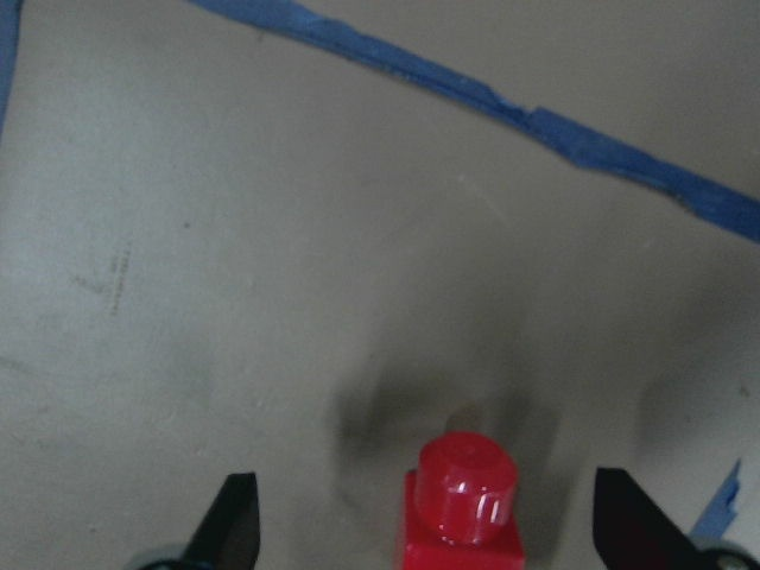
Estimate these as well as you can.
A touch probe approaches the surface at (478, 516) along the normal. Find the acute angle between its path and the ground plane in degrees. 83
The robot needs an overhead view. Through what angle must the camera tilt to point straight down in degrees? 17
